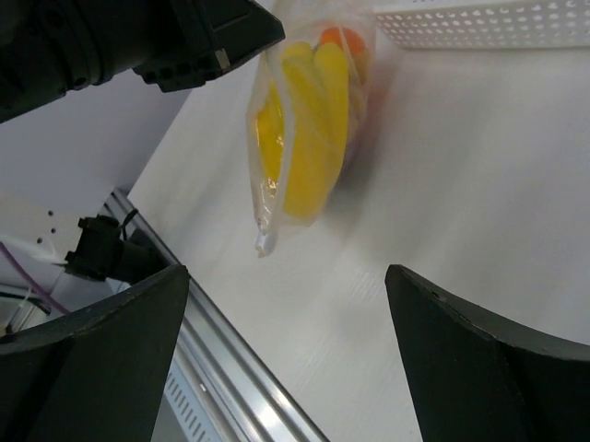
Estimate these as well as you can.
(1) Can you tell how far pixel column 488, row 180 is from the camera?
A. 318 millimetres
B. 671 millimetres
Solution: A.
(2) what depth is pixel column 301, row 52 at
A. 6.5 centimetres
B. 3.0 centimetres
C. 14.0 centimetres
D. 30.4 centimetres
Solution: D.
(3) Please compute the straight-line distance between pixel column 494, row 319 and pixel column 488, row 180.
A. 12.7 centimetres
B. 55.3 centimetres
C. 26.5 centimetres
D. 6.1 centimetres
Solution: C.
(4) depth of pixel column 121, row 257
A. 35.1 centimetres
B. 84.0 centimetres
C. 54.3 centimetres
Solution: C.
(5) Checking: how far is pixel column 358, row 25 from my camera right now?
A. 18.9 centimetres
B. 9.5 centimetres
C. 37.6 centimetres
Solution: C.
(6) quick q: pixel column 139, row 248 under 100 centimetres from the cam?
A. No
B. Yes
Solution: B.
